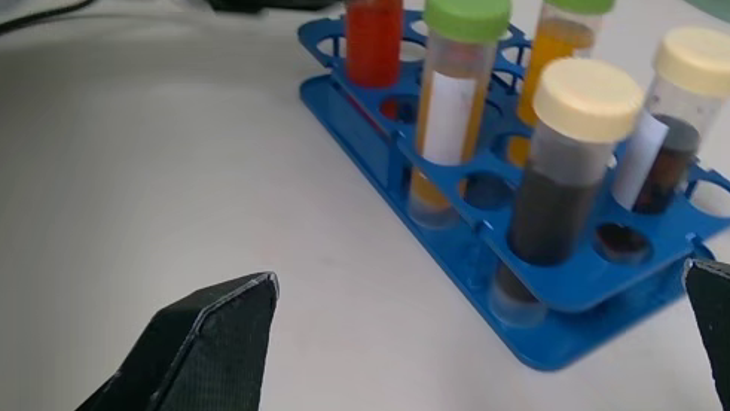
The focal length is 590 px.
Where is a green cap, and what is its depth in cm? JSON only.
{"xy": [467, 8], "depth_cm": 22.2}
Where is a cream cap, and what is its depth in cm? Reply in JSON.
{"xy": [589, 100], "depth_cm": 18.4}
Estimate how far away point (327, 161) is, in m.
0.336
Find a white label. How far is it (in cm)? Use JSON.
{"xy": [645, 145], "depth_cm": 24.5}
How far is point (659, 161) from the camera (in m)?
0.244
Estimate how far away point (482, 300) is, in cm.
27.0
